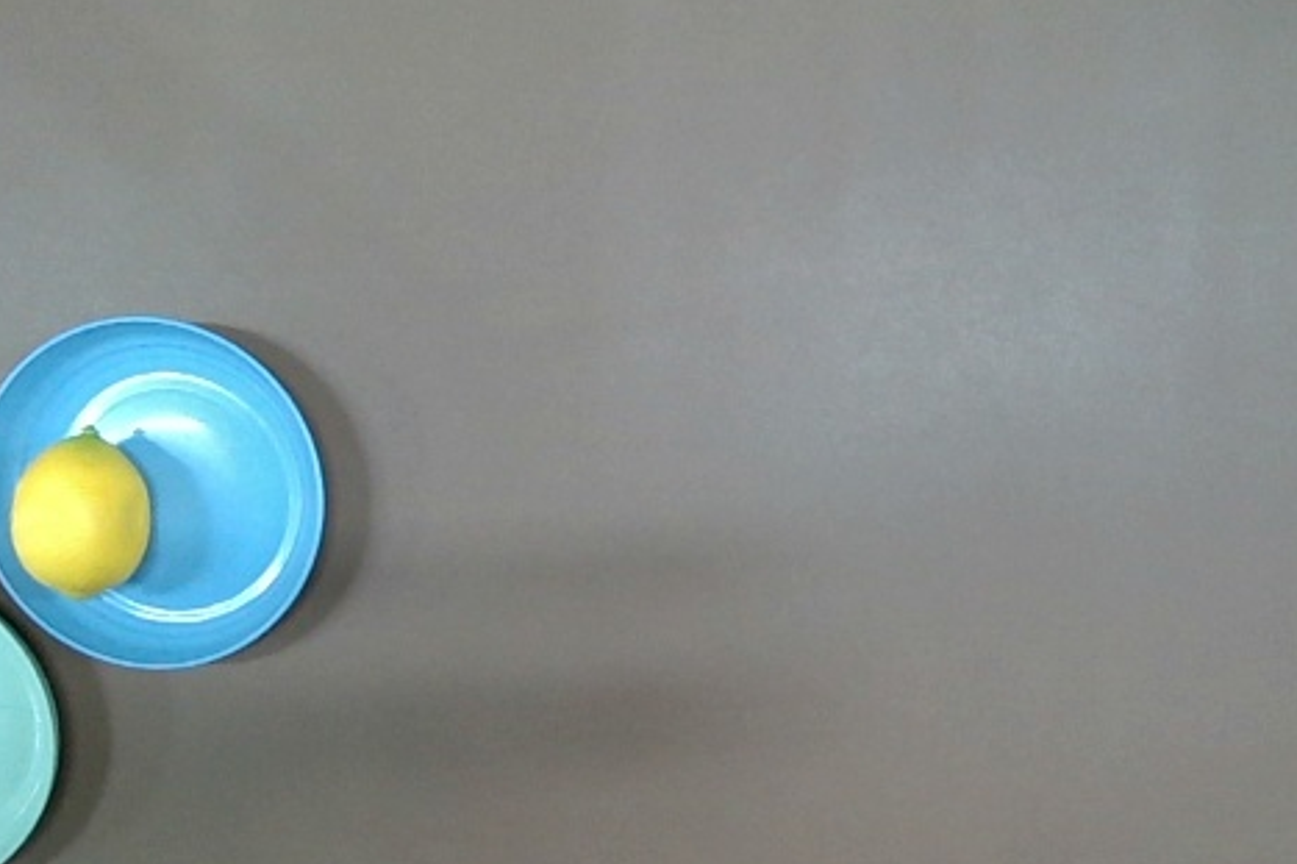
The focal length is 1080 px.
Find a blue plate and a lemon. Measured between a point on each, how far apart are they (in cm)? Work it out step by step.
Blue plate: pixel (218, 437), depth ≈ 60.5 cm
Lemon: pixel (81, 509), depth ≈ 55.8 cm
Difference in the image plane ≈ 6.3 cm
Depth difference = 60.5 - 55.8 = 4.7 cm
Distance = √(difference in the image plane² + depth difference²) = √(6.3² + 4.7²) = 7.9 cm
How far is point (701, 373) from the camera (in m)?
0.603
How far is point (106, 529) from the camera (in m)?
0.566
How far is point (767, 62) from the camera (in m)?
0.584
